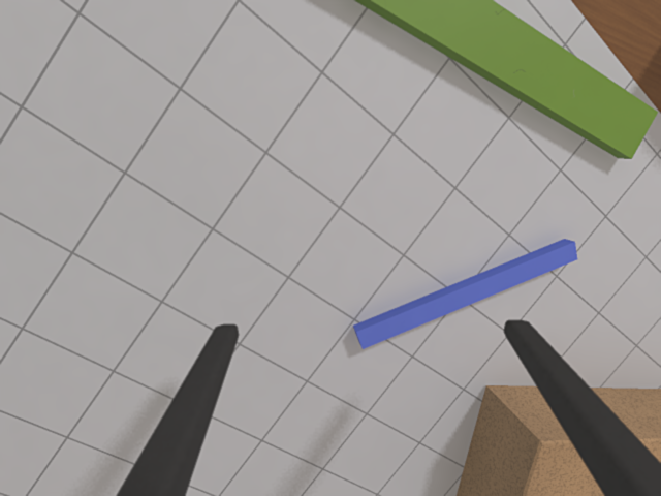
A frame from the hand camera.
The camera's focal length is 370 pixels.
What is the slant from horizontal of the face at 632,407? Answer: ~90°
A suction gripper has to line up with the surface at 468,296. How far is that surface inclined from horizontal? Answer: ~0°
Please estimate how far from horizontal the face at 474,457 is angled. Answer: ~90°
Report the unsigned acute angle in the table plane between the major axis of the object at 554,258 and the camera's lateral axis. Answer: ~19°
